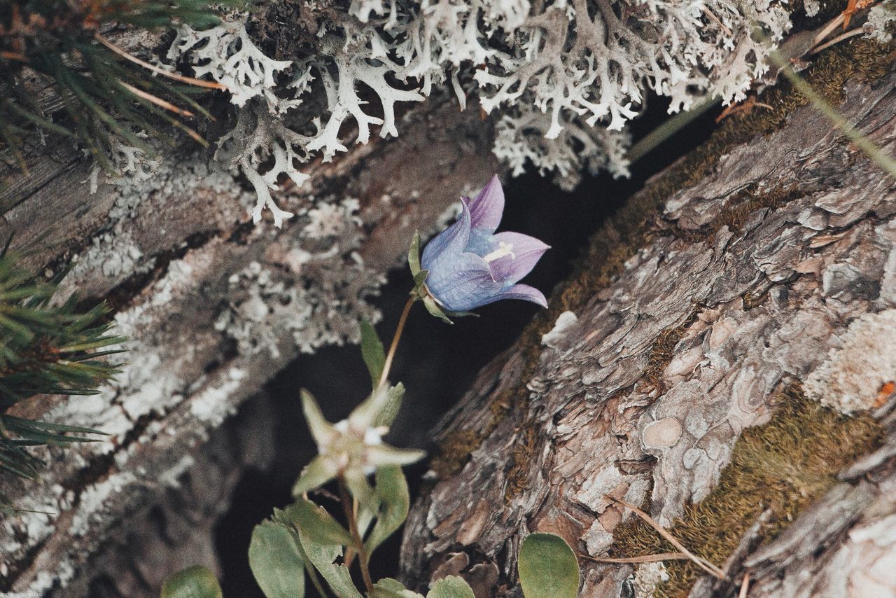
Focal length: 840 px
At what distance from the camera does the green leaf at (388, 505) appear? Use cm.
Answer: 19.9 centimetres.
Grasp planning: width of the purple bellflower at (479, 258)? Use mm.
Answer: 30 millimetres.
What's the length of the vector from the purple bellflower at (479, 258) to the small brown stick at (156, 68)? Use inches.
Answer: 3.4 inches.
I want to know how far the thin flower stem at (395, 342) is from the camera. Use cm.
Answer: 20.7 centimetres.
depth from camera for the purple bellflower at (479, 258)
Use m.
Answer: 0.208 metres.
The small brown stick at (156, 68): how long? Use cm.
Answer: 3.2 centimetres.
